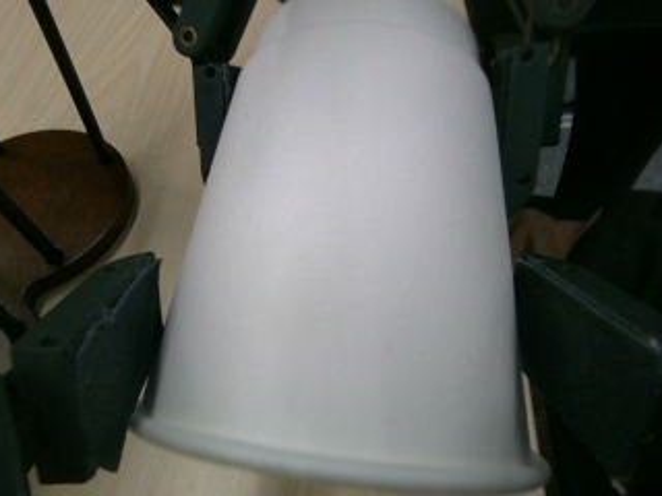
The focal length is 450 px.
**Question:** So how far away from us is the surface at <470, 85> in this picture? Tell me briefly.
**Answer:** About 4 in.

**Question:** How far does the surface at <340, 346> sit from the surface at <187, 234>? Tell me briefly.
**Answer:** roughly 7 in

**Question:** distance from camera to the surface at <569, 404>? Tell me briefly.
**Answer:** Estimated at 3 in.

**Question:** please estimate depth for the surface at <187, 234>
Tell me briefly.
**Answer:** 9 in.

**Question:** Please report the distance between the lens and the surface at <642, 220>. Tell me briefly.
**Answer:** Looks like 11 in.

